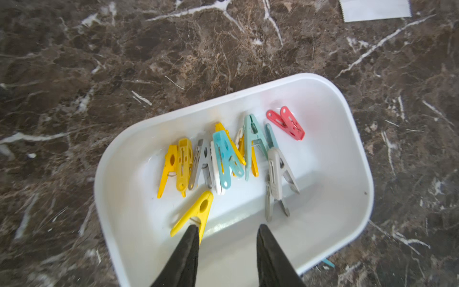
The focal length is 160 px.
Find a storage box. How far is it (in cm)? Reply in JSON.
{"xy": [335, 119], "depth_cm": 18.0}
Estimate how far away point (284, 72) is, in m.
0.23
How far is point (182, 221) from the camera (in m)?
0.17
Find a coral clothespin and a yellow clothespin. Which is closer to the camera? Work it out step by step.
Coral clothespin: pixel (286, 123), depth ~ 20.0 cm
Yellow clothespin: pixel (196, 213), depth ~ 17.6 cm
Depths: 17.6 < 20.0
Answer: yellow clothespin
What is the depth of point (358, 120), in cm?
25.3
